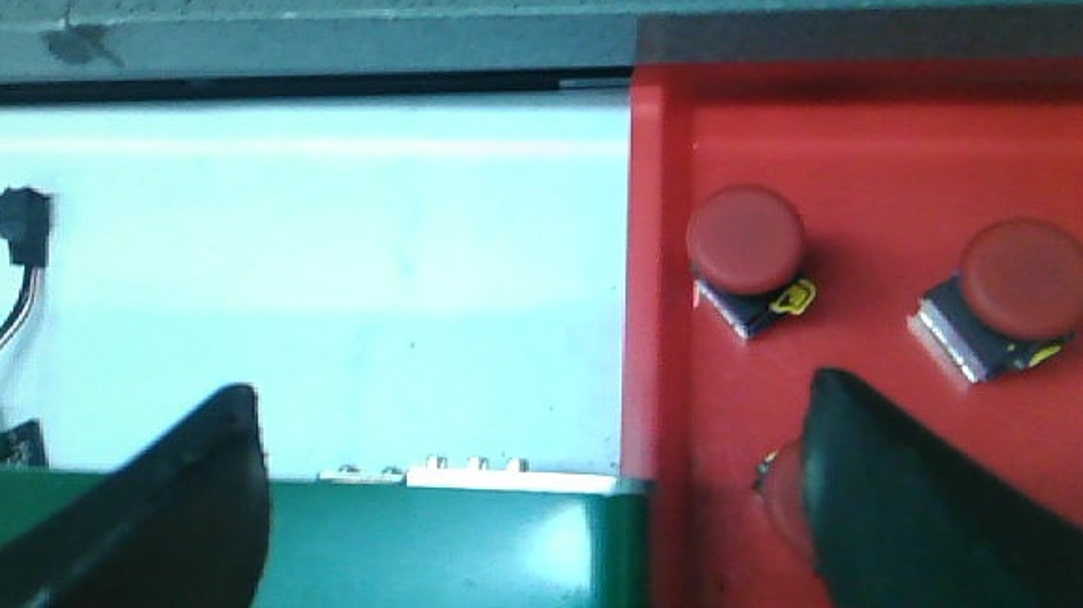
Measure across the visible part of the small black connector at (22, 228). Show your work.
Physical size ≈ 3.6 cm
Opposite edges: (22, 189), (22, 264)
Size in pixels = 264 - 189 = 75 px
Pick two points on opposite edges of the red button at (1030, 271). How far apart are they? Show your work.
Physical size ≈ 3.7 cm
Opposite edges: (1000, 332), (1053, 226)
Size in pixels = sqrt((1053 - 1000)^2 + (332 - 226)^2) = 119 px
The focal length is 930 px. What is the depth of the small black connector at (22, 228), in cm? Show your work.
Distance = focal length * physical size / size in pixels = 930 * 3.6 / 75 = 44.6 cm
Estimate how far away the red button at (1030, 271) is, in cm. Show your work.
Distance = focal length * physical size / size in pixels = 930 * 3.7 / 119 = 28.9 cm
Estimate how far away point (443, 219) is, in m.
0.413
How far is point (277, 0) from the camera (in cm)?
35.2
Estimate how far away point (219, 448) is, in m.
0.097
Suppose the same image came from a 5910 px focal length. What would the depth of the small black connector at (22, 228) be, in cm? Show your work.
Distance = focal length * physical size / size in pixels = 5910 * 3.6 / 75 = 283.7 cm
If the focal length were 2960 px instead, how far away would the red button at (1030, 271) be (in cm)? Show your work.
Distance = focal length * physical size / size in pixels = 2960 * 3.7 / 119 = 92.0 cm
